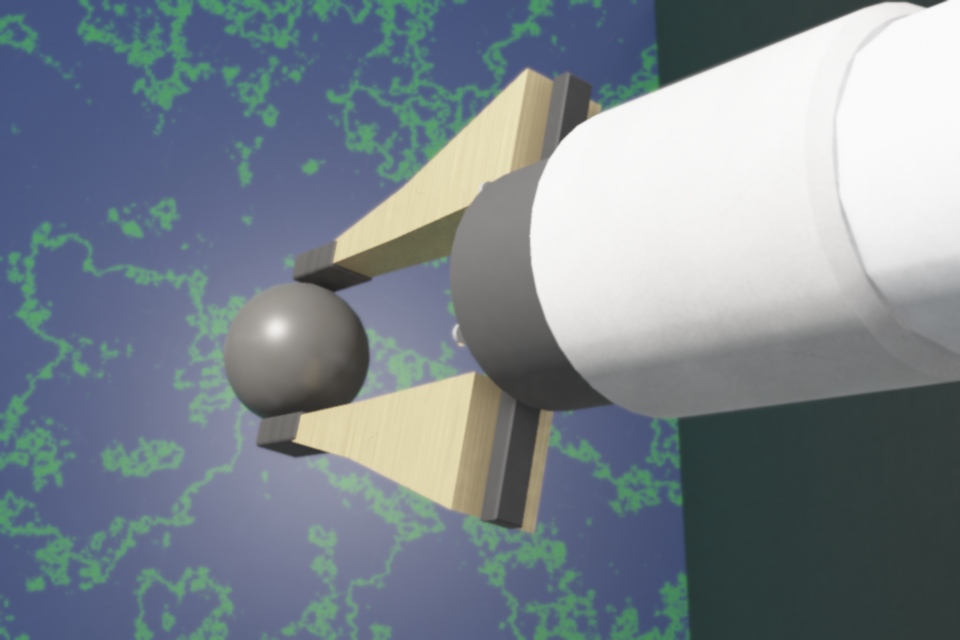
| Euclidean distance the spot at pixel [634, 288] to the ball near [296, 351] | 16 cm |
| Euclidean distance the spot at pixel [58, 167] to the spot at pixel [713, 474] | 79 cm |
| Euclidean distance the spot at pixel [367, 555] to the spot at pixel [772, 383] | 126 cm |
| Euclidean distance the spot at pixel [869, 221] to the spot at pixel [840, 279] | 1 cm |
